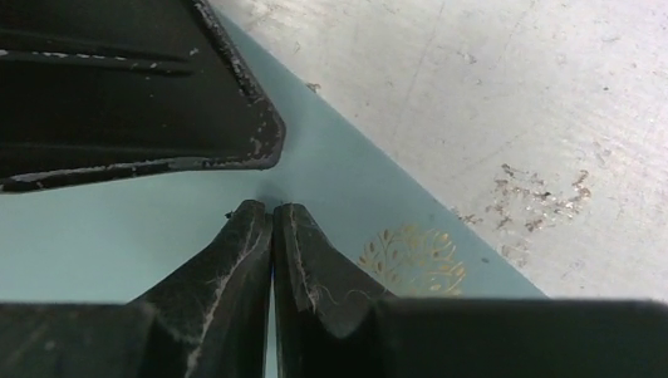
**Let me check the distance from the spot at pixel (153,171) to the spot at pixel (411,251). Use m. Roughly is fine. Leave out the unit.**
0.08

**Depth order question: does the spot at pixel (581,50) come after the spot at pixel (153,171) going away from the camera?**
yep

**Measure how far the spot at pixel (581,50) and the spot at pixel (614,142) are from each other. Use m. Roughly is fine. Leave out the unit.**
0.03

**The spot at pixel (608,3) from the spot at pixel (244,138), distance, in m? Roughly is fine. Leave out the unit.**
0.10

